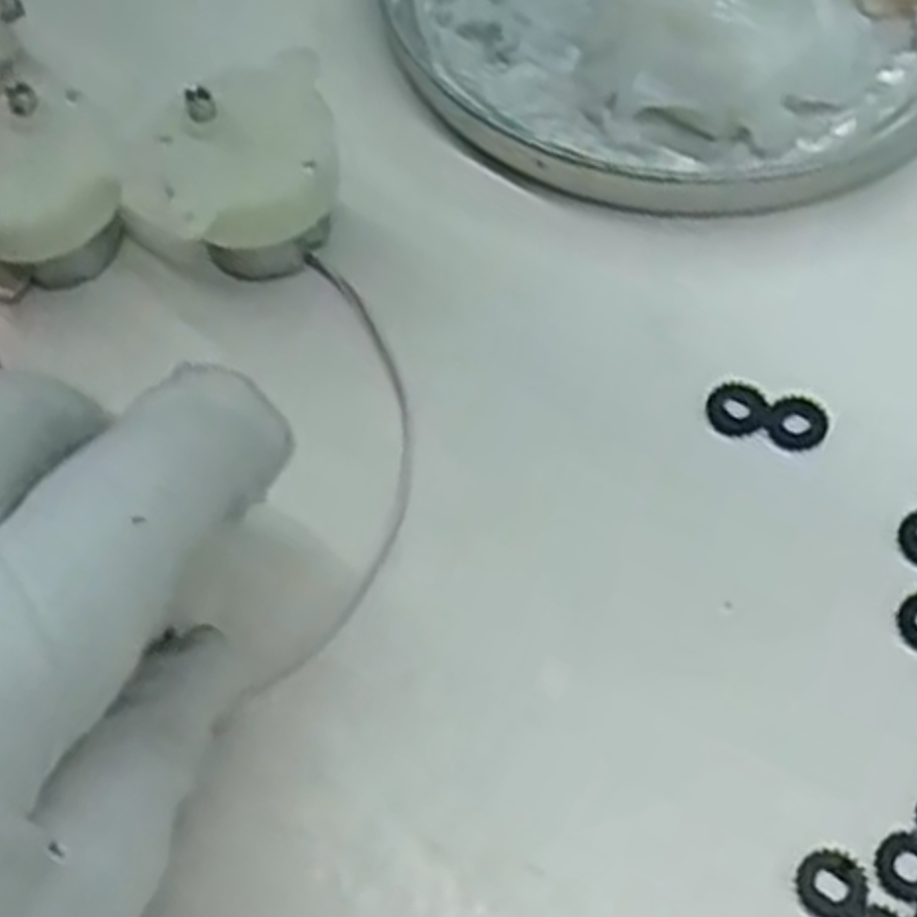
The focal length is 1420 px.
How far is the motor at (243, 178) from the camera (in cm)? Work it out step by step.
Edge pixels: (283, 53), (281, 276)
Actual span ≈ 4.1 cm
Apparent span = √((283 − 281)² + (276 − 53)²) = 223 px
Distance from the camera = focal length × actual span / apparent span = 1420 × 4.1 / 223 = 26.1 cm
